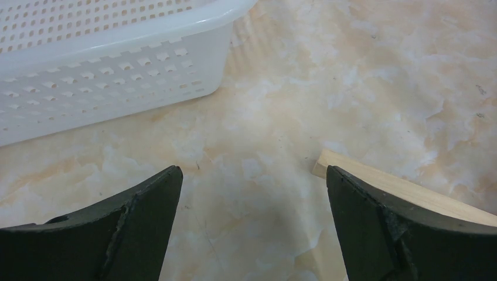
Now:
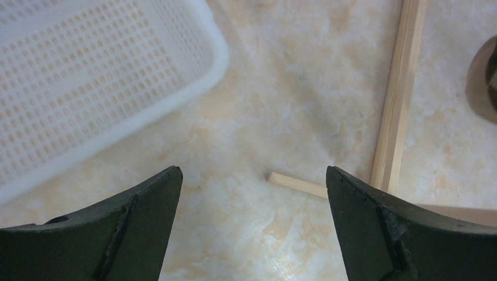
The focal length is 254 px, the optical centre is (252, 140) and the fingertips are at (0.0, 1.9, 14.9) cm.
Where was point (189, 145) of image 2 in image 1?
[196, 106]
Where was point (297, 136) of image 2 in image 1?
[367, 110]
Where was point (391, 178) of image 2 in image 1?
out of view
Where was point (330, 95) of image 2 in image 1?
[423, 60]
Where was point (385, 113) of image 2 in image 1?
out of view
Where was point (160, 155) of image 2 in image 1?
[153, 115]
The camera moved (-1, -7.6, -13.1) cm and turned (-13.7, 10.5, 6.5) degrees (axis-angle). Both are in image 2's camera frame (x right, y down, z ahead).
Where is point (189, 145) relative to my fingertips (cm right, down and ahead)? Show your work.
In image 1: (196, 106)
Lens distortion: small
With the camera's turn undone = (196, 106) rotated by (13.7, -10.5, -6.5) degrees = (131, 47)
Parallax in y = 47 - 145 = -98 px
Pixels from centre = 47 - 140 = -93 px
Depth = (focal length × move down - pixels from centre × move ahead) / parallax = (254 × (-7.6) - (-93) × (-13.1)) / (-98) = (-1930.4 - 1218.3) / (-98) = -3148.7 / (-98) = 32.1 cm
Right of the camera = (x - centre x) × depth / focal length = (189 - 252) × 32.1 / 254 = -8.0 cm
Down from the camera = (y - centre y) × depth / focal length = (145 - 140) × 32.1 / 254 = 0.6 cm
Offset = (right, down, depth) - fingertips = (-8.0, 0.6, 32.1) - (0.0, 1.9, 14.9) = (-8.0, -1.3, 17.2) cm
Between the fingers? no
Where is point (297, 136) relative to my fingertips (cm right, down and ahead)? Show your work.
In image 1: (367, 110)
Lens distortion: small
With the camera's turn undone = (367, 110) rotated by (13.7, -10.5, -6.5) degrees = (312, 39)
Parallax in y = 39 - 136 = -97 px
Pixels from centre = 39 - 140 = -101 px
Depth = (focal length × move down - pixels from centre × move ahead) / parallax = (254 × (-7.6) - (-101) × (-13.1)) / (-97) = (-1930.4 - 1323.1) / (-97) = -3253.5 / (-97) = 33.5 cm
Right of the camera = (x - centre x) × depth / focal length = (297 - 252) × 33.5 / 254 = 5.9 cm
Down from the camera = (y - centre y) × depth / focal length = (136 - 140) × 33.5 / 254 = -0.5 cm
Offset = (right, down, depth) - fingertips = (5.9, -0.5, 33.5) - (0.0, 1.9, 14.9) = (5.9, -2.4, 18.6) cm
Between the fingers? no
